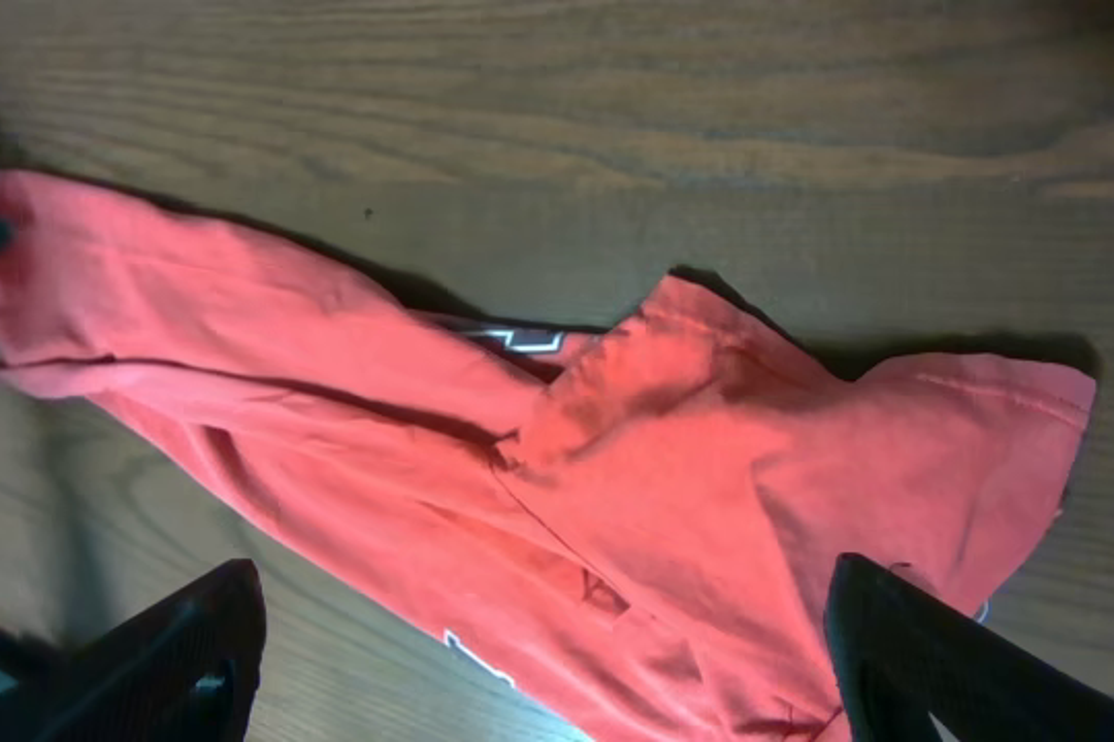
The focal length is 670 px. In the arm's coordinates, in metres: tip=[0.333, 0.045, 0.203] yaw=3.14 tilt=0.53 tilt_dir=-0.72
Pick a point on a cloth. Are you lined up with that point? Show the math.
Cloth: pixel (599, 506)
Spot straight below the gripper: (728, 424)
Error right in the image ~ -0.055 m
Error up in the image ~ -0.041 m
Image right, in the arm's axes = (cos(yaw), sin(yaw)) = (cos(3.14), sin(3.14)) = (-1.000, 0.002)
Image up, in the arm's axes = (-sin(yaw), cos(yaw)) = (-0.002, -1.000)
Move = error right * image right + error up * image up = -0.055 * (-1.000, 0.002) + (-0.041) * (-0.002, -1.000) = (0.055, 0.041) m
Target = tip + move = (0.333, 0.045) + (0.055, 0.041) = (0.388, 0.086) m
Distance to move = sqrt(0.055**2 + 0.041**2) = 0.069 m
Lined up (within 0.02 m)? 0.069 >= 0.02, so no
